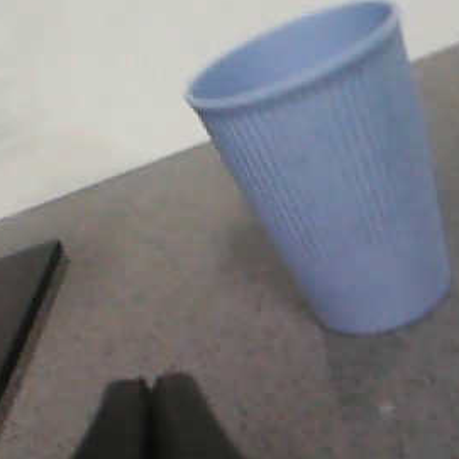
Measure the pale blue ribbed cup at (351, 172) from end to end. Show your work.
Physical size ≈ 12.7 cm
Opposite edges: (278, 27), (423, 316)
Size in the image = √((423 − 278)² + (316 − 27)²) = 323 px
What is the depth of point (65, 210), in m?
0.588
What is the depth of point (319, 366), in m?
0.312
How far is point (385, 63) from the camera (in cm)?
27.2
